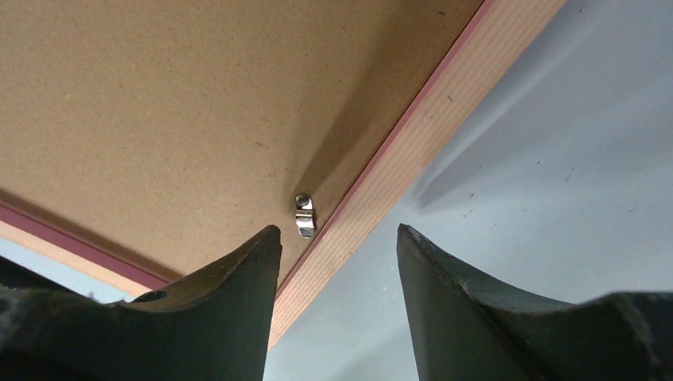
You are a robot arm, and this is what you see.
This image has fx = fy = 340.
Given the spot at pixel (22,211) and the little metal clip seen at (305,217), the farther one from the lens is the spot at pixel (22,211).
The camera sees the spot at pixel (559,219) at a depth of 14.7 cm.
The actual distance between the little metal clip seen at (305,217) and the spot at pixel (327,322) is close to 9.6 cm.
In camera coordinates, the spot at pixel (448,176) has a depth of 14.3 cm.
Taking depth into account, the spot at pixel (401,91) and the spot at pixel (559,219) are 9.2 cm apart.
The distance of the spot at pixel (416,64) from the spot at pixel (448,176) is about 5.1 cm.
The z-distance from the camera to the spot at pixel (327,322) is 22.1 cm.
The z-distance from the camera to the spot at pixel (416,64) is 11.4 cm.
